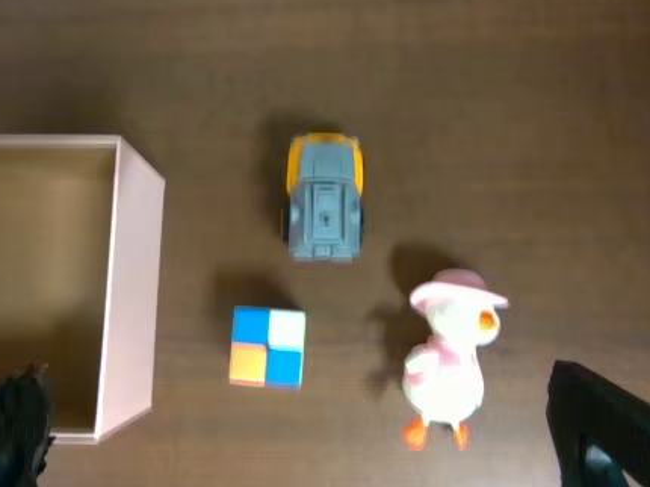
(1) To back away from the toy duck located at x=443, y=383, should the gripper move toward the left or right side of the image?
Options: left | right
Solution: left
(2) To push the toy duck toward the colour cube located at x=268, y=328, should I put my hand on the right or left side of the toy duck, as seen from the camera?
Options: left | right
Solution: right
